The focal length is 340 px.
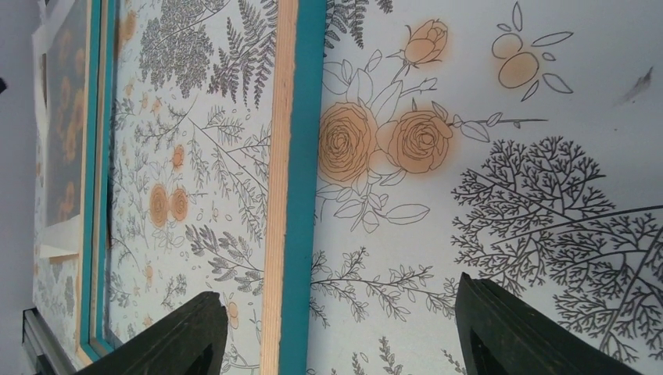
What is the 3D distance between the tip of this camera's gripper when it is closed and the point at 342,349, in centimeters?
8.1

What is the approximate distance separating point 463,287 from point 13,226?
3.077 ft

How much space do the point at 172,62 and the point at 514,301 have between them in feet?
1.00

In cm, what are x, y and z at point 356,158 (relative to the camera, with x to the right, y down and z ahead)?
(1.1, -1.5, 15.9)

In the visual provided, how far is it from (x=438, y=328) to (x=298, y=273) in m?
0.07

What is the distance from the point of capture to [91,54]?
39.3 centimetres

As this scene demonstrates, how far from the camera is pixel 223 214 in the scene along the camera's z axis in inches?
9.09

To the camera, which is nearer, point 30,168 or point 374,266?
point 374,266

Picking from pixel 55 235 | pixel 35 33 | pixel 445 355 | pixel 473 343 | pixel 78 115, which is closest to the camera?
pixel 473 343

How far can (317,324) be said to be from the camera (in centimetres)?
17.4

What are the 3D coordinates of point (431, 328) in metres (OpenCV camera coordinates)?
(0.040, 0.055, 0.134)

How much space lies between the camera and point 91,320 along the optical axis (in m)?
0.40

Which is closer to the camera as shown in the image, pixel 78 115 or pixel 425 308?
pixel 425 308

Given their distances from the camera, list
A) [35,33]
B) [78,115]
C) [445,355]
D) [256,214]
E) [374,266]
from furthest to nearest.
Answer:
[35,33], [78,115], [256,214], [374,266], [445,355]

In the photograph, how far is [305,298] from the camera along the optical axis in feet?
0.57

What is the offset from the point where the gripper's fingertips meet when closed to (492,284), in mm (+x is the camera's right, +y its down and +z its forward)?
(39, -9, -9)

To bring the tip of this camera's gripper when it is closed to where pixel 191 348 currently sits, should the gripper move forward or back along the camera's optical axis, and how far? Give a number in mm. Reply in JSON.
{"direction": "back", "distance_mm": 21}

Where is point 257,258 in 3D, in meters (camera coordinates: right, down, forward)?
(-0.046, 0.042, 0.206)

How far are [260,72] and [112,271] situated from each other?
12.44 inches

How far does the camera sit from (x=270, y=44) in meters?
0.20

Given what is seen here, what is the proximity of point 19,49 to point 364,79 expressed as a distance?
0.88 m

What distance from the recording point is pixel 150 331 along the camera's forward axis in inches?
2.63

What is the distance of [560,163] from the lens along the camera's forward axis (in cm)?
10.6

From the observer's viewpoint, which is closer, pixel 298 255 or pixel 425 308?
pixel 425 308

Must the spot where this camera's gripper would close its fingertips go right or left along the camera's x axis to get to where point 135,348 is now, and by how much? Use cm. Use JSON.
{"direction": "left", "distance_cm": 3.8}

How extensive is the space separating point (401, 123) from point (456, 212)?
0.145ft

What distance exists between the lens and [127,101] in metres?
0.35
